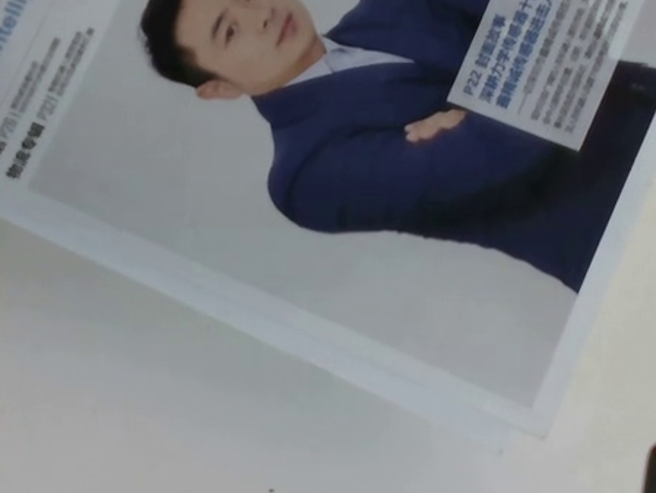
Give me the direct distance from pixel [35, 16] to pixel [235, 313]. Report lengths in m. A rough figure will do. approx. 0.14 meters
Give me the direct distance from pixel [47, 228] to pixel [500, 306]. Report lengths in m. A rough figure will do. approx. 0.17 meters
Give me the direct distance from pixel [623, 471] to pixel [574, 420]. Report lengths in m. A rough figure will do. approx. 0.03 meters
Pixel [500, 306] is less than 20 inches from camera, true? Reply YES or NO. YES
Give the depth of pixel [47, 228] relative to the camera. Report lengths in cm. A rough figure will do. approx. 34 centimeters
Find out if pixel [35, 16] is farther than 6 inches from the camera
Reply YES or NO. YES
